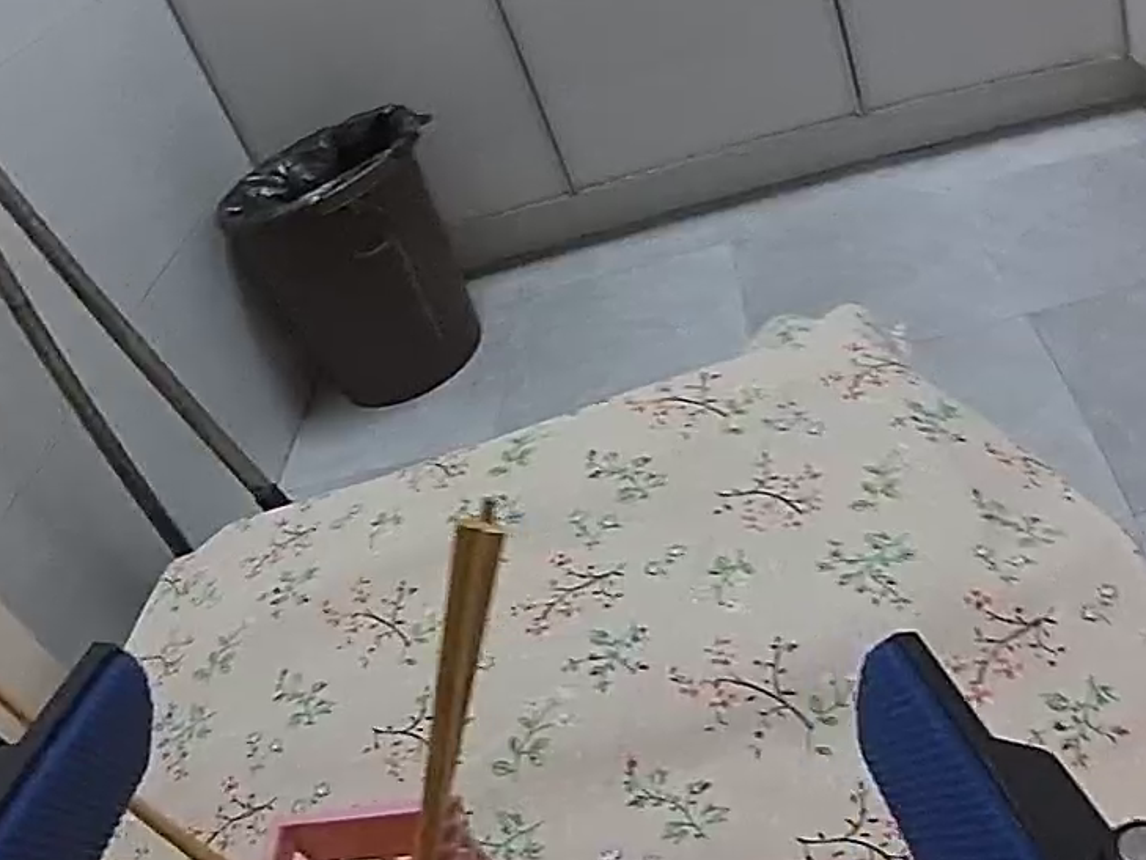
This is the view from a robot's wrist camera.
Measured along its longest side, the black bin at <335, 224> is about 0.372 m.
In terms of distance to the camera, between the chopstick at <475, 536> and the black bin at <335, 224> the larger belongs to the black bin.
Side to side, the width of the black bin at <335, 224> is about 0.230 m.
